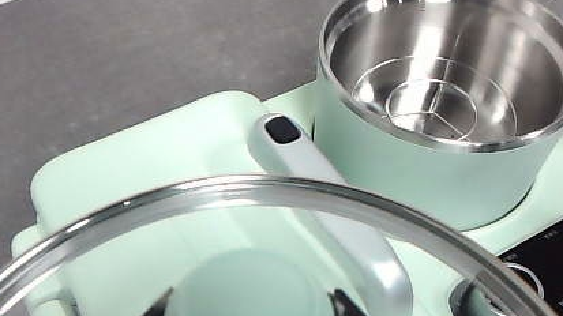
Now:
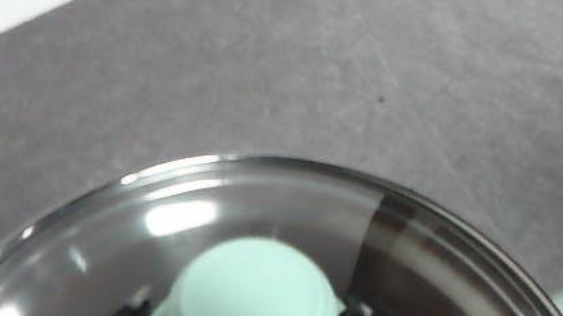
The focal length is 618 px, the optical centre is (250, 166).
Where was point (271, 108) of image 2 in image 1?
out of view
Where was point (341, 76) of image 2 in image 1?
out of view
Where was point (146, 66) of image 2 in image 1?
out of view
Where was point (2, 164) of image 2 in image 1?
out of view
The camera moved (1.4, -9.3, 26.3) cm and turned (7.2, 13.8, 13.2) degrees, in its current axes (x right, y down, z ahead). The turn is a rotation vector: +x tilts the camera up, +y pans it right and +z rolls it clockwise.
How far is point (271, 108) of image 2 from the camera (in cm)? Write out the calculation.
In image 1: out of view, so can't triangulate
Depth by eye ≈ 44.5 cm
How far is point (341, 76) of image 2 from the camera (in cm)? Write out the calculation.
In image 1: out of view, so can't triangulate
Depth by eye ≈ 47.2 cm
